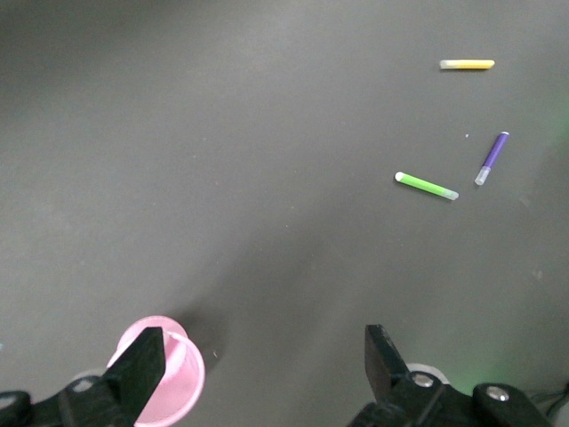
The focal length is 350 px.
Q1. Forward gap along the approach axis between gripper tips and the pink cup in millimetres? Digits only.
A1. 183

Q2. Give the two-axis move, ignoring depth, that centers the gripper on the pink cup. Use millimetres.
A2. left 103, then down 136

